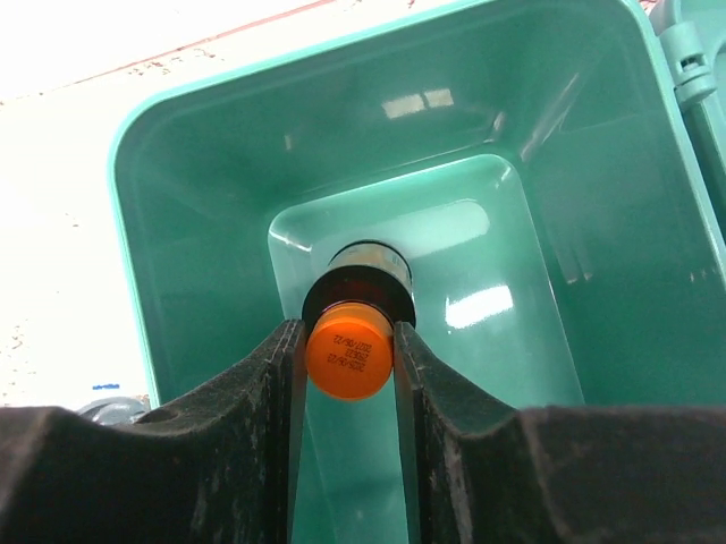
The nearer to the camera, of point x=382, y=226 and point x=335, y=297, is point x=335, y=297.
The camera is separated from point x=65, y=254 by 26.7 cm.
The distance between the lens and point x=283, y=260 is 24.8 cm.
The estimated depth of point x=290, y=53 from the camera is 12.9 cm.
In this photo, of point x=558, y=170 and point x=565, y=54, the one closer to the camera is point x=565, y=54.
Going straight from point x=283, y=260 to point x=290, y=53 covers 13.4 cm.
